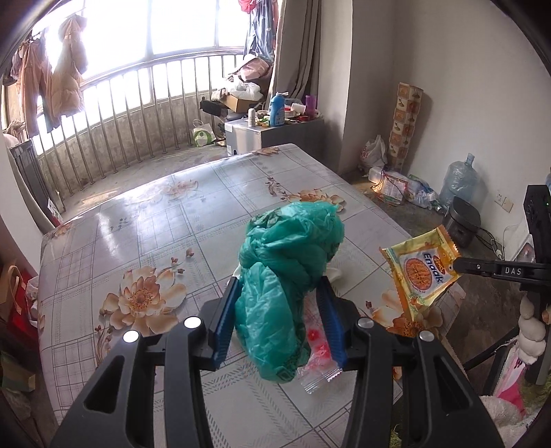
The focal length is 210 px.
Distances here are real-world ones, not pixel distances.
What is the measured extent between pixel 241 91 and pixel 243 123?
446 mm

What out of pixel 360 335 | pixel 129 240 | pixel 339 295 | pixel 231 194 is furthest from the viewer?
pixel 231 194

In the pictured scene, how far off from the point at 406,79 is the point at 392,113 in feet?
1.15

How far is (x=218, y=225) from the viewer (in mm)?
334

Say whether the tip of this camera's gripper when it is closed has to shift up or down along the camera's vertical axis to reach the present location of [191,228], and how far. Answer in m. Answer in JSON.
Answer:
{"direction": "up", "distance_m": 0.041}

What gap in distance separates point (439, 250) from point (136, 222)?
486mm

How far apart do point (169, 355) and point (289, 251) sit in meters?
0.07

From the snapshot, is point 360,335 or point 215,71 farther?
point 215,71

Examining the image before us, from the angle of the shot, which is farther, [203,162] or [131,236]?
[203,162]

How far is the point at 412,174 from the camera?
1514mm

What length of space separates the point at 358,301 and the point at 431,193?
1428 mm

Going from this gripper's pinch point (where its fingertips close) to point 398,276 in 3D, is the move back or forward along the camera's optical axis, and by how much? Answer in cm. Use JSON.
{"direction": "forward", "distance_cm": 6.4}

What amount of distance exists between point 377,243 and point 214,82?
2.34 meters

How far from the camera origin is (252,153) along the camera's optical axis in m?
0.53

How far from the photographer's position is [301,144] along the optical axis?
1.25m

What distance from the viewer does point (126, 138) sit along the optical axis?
161.5 centimetres

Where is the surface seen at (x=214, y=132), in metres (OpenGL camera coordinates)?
(-0.665, 1.089, -2.059)

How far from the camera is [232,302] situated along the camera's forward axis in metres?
0.09

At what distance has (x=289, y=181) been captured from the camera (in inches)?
17.25

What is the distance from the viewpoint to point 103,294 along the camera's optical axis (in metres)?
0.22

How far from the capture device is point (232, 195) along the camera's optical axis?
39.6cm

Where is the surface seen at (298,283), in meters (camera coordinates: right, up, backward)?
(0.010, -0.023, -0.093)

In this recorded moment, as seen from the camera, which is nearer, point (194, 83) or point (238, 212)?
point (238, 212)

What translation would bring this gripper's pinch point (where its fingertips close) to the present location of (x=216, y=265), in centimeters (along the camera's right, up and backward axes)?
(-7.8, -1.0, -14.2)

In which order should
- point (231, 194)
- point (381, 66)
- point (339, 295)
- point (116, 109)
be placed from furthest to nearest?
point (116, 109) → point (381, 66) → point (231, 194) → point (339, 295)

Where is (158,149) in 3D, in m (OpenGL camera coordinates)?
(-1.255, 0.891, -1.905)

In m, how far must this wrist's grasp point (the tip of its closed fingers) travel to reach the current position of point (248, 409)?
0.13
